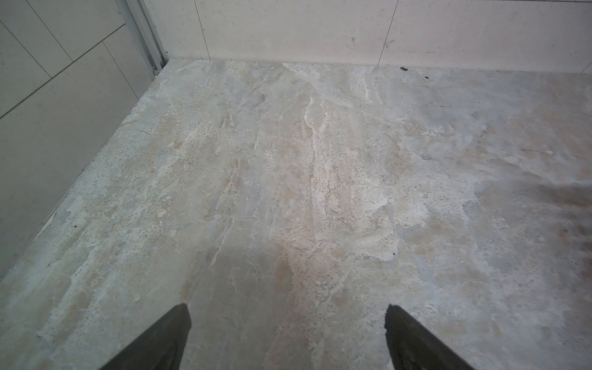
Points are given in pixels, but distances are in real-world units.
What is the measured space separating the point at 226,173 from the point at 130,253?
99mm

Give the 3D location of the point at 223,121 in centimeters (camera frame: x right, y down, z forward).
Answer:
(-8.1, -7.8, 25.2)

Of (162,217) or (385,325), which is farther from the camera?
(162,217)

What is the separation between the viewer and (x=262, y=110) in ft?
0.866

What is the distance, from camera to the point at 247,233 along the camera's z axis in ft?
0.573

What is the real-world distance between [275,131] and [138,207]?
0.153 metres

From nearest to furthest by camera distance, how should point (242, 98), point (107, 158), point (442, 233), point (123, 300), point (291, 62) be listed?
1. point (123, 300)
2. point (442, 233)
3. point (107, 158)
4. point (242, 98)
5. point (291, 62)

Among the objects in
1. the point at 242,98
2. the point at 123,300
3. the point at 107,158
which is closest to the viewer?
the point at 123,300

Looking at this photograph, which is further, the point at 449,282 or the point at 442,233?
the point at 442,233

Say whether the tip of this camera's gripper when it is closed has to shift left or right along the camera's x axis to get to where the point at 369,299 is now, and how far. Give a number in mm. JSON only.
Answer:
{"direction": "right", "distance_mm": 58}

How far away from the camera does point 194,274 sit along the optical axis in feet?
0.516

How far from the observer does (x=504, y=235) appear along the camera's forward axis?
0.173 metres

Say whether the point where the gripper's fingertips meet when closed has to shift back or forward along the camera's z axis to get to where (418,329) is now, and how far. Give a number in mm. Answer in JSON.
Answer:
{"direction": "back", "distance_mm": 18}

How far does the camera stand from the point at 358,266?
0.525 ft

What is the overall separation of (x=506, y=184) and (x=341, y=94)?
7.83 inches

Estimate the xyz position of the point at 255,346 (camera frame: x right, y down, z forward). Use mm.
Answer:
(-22, 94, 134)

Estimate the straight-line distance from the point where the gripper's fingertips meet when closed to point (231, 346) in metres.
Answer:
0.070

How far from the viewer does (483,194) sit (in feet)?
0.642

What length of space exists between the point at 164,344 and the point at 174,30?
1.402ft

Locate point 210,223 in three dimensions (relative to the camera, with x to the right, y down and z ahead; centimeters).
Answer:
(-6.9, 2.7, 18.0)

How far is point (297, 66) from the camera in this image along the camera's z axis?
12.70 inches

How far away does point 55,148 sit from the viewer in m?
0.237

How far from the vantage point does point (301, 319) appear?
0.465 feet

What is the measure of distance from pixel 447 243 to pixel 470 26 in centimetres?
32.7

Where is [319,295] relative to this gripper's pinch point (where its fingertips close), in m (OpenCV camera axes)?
(0.022, 0.020, 0.056)

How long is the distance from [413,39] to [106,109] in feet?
1.527

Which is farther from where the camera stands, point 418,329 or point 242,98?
point 242,98
